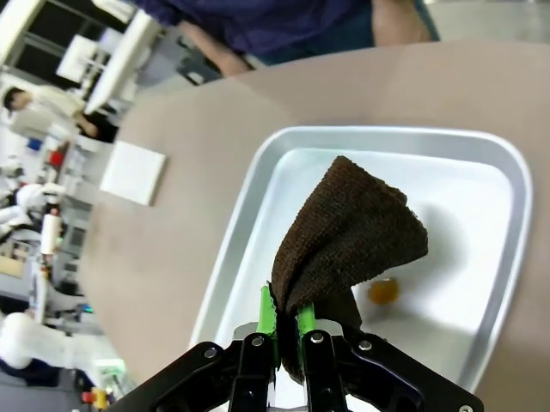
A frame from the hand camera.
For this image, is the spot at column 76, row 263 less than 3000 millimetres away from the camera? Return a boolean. True
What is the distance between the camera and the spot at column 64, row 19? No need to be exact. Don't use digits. Four thousand two hundred thirty-six millimetres.
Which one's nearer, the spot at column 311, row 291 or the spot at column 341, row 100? The spot at column 311, row 291.
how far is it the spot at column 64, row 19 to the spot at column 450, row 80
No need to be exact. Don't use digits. Six thousand eight hundred twenty-nine millimetres.
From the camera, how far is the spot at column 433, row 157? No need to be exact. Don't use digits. Two hundred fifty-one millimetres.
